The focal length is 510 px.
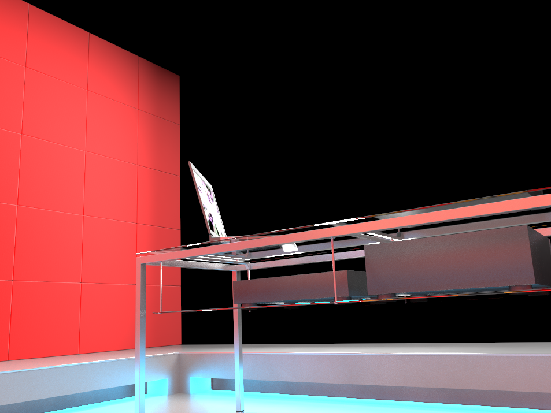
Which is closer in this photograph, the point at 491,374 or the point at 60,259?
the point at 491,374

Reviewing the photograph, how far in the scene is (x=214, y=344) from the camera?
13.7ft

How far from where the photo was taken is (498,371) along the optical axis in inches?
86.5

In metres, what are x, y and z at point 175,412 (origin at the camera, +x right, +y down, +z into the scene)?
(-0.50, 1.04, 2.57)

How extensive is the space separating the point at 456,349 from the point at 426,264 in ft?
4.72

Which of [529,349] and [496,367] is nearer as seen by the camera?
[496,367]

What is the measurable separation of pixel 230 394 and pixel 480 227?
6.84 feet

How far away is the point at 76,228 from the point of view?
12.3 ft

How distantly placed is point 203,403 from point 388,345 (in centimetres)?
114

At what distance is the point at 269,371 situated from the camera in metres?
2.87

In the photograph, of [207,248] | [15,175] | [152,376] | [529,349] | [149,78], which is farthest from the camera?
[149,78]

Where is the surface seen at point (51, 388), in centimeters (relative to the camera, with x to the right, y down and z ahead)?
(-113, 92, 257)

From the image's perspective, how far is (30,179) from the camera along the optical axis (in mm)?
3508

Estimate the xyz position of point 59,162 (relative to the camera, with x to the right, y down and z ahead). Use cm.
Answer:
(-156, -32, 371)

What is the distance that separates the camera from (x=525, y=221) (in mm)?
1480

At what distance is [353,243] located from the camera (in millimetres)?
1778

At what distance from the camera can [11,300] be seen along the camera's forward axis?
129 inches

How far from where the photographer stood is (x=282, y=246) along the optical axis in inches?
70.3

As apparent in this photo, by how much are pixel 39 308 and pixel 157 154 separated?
5.51 feet

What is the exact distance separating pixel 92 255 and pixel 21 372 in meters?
1.43

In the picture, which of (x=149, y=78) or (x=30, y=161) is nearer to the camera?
(x=30, y=161)

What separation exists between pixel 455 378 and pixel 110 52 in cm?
358

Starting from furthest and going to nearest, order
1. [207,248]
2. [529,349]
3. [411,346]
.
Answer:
1. [411,346]
2. [529,349]
3. [207,248]
